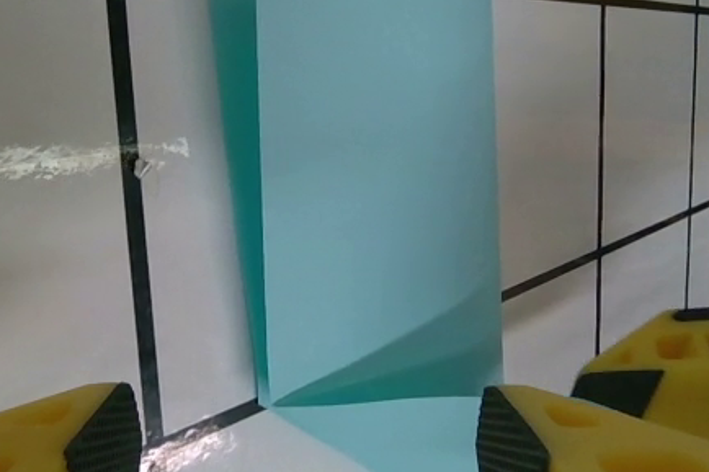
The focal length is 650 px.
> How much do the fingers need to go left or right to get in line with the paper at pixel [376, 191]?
Right by 1.8 centimetres
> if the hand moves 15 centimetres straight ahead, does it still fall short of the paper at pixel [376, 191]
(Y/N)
N
